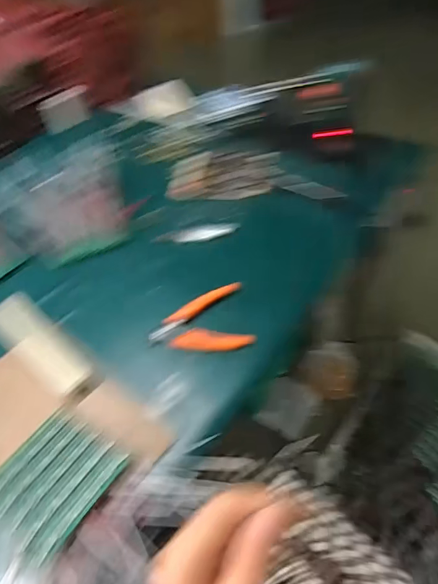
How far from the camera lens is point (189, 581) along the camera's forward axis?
0.687 feet

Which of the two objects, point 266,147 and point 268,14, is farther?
point 268,14

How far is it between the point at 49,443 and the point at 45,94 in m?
0.725

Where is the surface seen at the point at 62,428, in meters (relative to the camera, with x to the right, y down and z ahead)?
(-0.170, 0.148, 0.432)

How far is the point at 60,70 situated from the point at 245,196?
0.494 m

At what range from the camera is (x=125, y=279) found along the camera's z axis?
0.613 meters

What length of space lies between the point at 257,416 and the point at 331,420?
20.7 cm

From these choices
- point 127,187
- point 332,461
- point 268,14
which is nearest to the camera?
point 127,187

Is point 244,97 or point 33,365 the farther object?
point 244,97

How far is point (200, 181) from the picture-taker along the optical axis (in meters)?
0.699

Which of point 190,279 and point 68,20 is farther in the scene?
point 68,20

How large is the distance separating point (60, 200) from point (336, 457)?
890 millimetres

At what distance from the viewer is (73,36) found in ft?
2.638

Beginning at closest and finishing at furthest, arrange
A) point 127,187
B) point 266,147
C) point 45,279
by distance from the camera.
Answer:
1. point 45,279
2. point 127,187
3. point 266,147

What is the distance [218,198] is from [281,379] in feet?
1.920

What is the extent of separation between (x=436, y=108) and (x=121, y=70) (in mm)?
1164

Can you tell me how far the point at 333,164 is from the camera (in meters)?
0.697

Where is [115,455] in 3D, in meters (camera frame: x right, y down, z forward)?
(-0.104, 0.165, 0.400)

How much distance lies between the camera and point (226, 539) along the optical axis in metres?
0.221

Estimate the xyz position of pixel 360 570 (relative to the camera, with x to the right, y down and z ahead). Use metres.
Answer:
(0.140, 0.274, 0.392)

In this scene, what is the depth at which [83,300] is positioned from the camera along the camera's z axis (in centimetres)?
57.9

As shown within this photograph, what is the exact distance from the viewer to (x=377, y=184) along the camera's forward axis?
665mm

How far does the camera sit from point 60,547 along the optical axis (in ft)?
1.144
